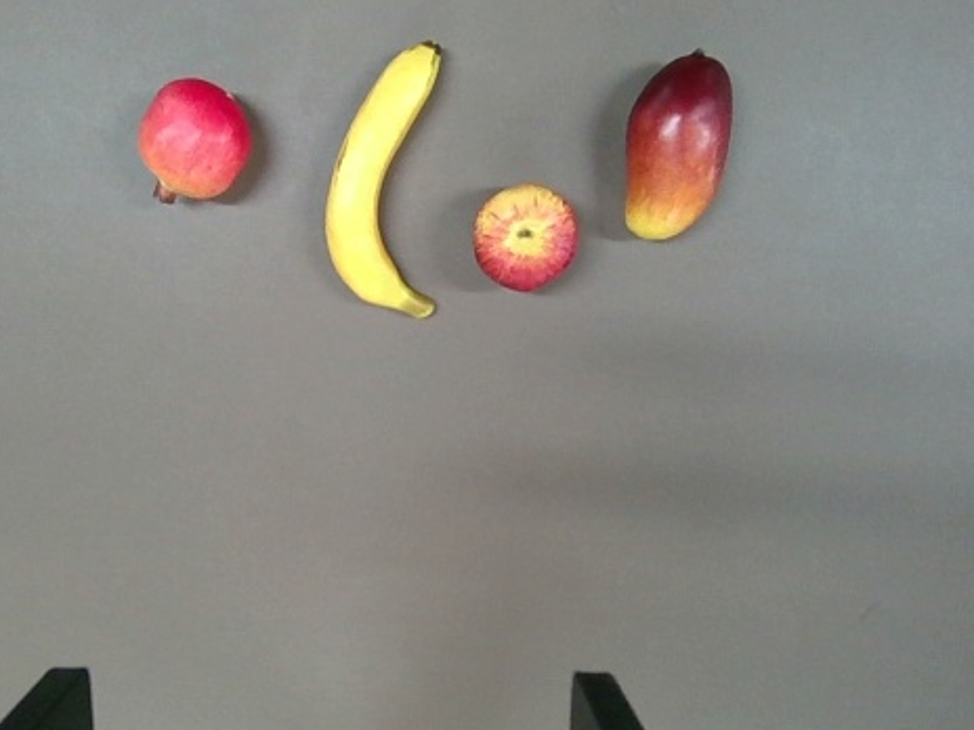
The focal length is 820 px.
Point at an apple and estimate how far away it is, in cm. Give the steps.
Pixel: (527, 235)
Endpoints: (477, 261), (573, 213)
Apparent size = √((573 − 477)² + (261 − 213)²) = 107 px
Actual size ≈ 7.1 cm
Depth = focal length × actual size ÷ apparent size = 820 × 7.1 ÷ 107 = 54.4 cm
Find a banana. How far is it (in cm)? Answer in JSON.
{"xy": [378, 131], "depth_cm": 56.2}
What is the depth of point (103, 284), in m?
0.641
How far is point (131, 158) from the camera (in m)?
0.617
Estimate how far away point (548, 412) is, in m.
0.636
